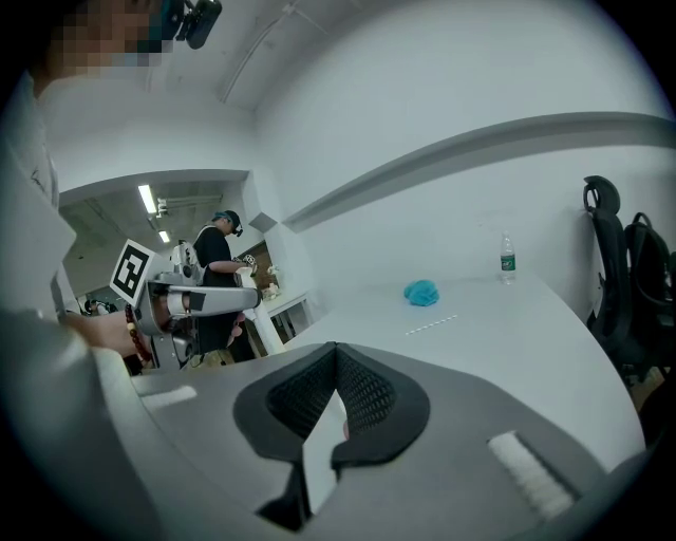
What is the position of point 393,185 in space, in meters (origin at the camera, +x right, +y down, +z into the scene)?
(0.356, -0.535, 0.944)

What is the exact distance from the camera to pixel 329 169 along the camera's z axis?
1057mm

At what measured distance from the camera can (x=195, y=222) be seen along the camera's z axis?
335.9 cm

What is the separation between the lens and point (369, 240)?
1.158 meters

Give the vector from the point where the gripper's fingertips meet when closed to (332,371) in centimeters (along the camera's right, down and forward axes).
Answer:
(0.3, 1.6, -1.1)

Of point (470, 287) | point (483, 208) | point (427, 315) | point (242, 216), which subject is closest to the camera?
point (427, 315)

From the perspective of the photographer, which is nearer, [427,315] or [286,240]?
[427,315]

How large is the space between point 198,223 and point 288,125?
4.093 metres

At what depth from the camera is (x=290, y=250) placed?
63.07 inches

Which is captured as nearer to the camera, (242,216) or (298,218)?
(298,218)

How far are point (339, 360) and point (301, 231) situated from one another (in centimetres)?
162.0

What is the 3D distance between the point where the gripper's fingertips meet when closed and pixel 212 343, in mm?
180

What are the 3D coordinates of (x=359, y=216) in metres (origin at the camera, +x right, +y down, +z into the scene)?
(0.156, -0.385, 1.156)

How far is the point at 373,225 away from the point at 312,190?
0.569 m

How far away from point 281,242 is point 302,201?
50.4cm

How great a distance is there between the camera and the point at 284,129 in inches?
47.90

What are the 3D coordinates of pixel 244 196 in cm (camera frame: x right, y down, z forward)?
(-107.2, -81.5, 157.8)

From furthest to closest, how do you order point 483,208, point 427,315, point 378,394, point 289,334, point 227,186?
point 227,186
point 289,334
point 483,208
point 427,315
point 378,394

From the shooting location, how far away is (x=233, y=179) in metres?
1.439

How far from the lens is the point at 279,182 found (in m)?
1.445

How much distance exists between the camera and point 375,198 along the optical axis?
3.424ft

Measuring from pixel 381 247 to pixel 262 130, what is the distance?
190.7 centimetres

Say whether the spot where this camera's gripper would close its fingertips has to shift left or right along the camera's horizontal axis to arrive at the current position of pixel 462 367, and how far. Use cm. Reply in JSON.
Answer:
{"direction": "right", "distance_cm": 28.9}

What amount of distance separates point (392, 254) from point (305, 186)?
88.8cm

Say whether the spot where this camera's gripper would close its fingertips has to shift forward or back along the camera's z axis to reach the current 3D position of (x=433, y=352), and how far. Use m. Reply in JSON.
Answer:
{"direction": "forward", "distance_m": 0.253}

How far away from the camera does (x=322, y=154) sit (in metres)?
1.054
